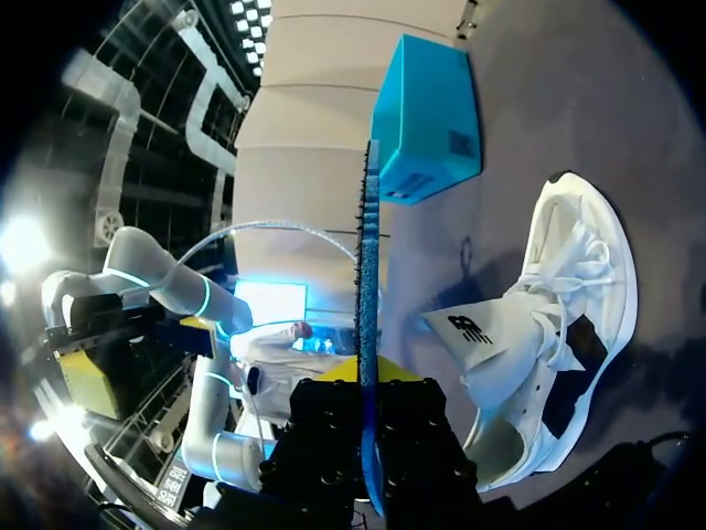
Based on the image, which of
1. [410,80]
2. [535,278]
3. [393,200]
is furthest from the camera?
[393,200]

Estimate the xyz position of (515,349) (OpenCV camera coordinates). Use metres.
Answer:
(0.074, 0.039, 0.096)

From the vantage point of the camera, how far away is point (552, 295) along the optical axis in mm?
116

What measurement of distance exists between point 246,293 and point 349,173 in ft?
4.234

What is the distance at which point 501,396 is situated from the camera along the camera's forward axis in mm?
92

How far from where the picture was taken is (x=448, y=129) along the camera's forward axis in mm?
299

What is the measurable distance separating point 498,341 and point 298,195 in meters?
1.840

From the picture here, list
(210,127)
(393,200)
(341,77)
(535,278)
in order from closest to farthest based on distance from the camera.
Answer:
(535,278)
(393,200)
(341,77)
(210,127)

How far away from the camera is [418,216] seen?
1.970ft

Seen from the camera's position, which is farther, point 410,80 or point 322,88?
point 322,88

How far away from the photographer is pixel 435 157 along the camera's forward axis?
307 millimetres

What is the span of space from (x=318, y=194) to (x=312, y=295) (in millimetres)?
871

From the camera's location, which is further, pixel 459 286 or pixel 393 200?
pixel 393 200

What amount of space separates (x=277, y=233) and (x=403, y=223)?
1.389m

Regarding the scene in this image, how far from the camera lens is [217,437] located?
1.063ft

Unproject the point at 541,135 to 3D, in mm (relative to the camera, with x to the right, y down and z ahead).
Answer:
(205, -162, 183)

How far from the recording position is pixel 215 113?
368.4 cm

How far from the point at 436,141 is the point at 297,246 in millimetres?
1719

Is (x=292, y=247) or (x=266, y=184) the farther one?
(x=292, y=247)

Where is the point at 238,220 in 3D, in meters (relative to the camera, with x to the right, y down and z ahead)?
(-1.106, -0.437, 1.725)

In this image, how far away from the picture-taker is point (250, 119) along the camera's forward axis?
4.864 ft

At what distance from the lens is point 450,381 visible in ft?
1.228

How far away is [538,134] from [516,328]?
24.7 cm
